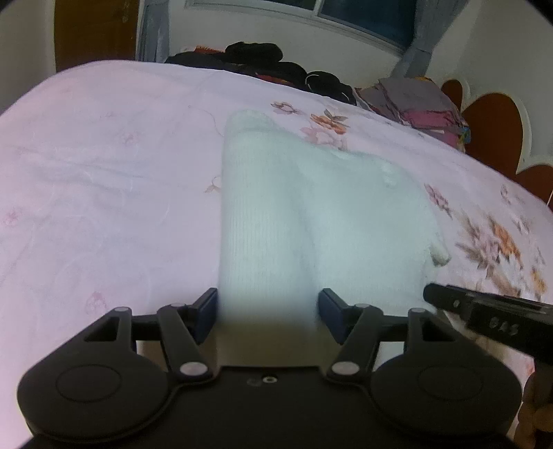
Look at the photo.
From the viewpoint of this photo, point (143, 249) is 0.157 m away.
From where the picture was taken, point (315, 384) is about 0.055 m away.
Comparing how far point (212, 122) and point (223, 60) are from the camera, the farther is point (223, 60).
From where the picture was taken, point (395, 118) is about 1.238 m away.
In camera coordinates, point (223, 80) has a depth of 0.371 m.
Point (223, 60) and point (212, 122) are 1.033 m apart.
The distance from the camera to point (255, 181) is 0.164 m.
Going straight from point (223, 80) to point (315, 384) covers 0.441 m.
